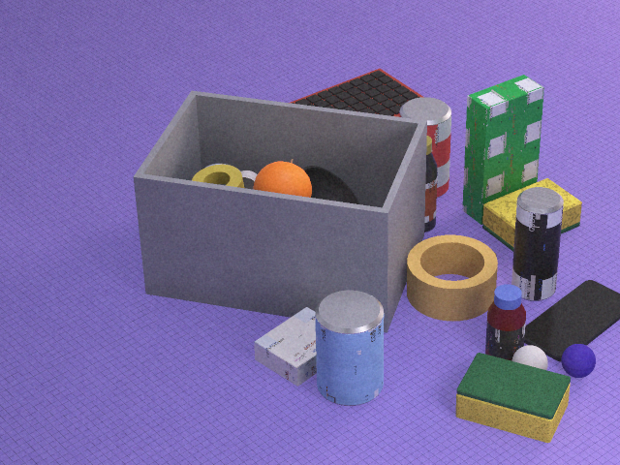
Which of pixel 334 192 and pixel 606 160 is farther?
pixel 606 160

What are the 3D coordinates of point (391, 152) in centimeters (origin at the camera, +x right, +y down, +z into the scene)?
(10.0, -9.7, 189.0)

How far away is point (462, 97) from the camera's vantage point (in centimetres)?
223.3

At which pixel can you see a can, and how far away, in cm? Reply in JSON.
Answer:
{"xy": [350, 347], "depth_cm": 164.9}

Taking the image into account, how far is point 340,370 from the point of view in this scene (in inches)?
65.75

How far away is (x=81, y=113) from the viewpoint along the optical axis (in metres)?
2.220

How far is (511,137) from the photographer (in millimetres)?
1924

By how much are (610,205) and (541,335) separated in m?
0.297

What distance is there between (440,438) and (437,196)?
0.449m

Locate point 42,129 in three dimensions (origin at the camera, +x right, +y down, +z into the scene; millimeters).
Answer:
(-378, -146, 2188)

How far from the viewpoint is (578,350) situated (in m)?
1.713

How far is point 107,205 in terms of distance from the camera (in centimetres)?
203.0

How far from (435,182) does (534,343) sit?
0.879ft

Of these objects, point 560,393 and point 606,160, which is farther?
point 606,160

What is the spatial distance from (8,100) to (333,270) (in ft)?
2.335

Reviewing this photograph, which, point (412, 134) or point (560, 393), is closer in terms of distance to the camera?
point (560, 393)

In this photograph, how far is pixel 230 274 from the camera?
1.820 metres

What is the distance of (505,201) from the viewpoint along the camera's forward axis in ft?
6.396
